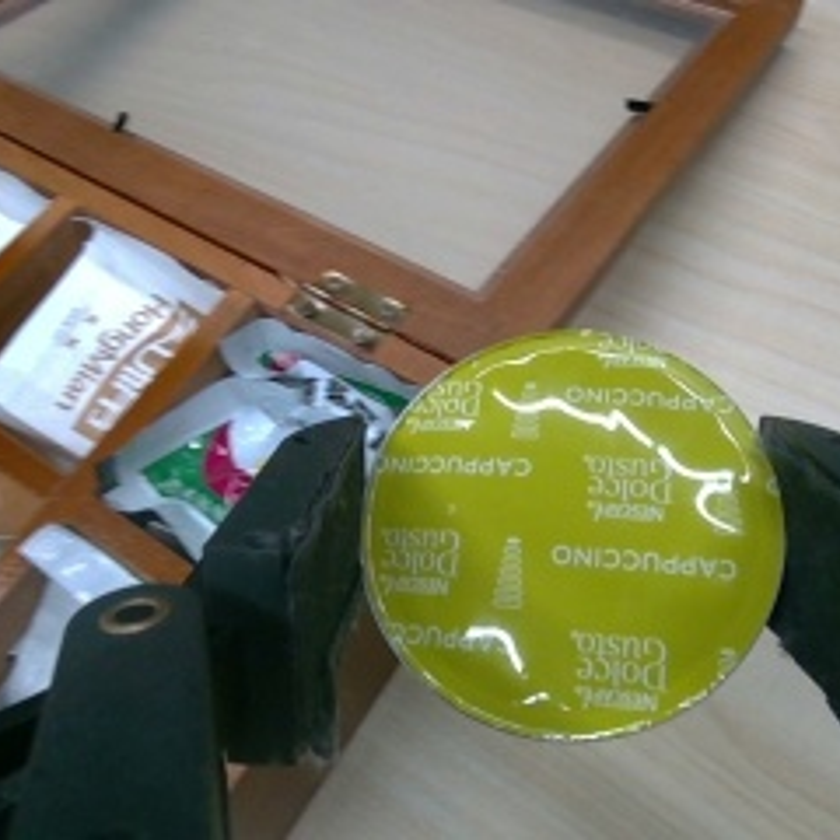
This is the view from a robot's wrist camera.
### Would the brass hinge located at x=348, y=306 need a longer hook than the lid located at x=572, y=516 to pull it in to the camera?
a) yes
b) no
a

### If the robot was trying to centre the lid, did its aim overshoot to the right?
a) yes
b) no
b

### Using only one horizontal arrow key, which one, left or right, walks a crosshair from the lid onto the brass hinge?
a) right
b) left
b

### Going from the top of the image toward the bottom, which do you get to later: the brass hinge or the lid?
a) the brass hinge
b) the lid
b

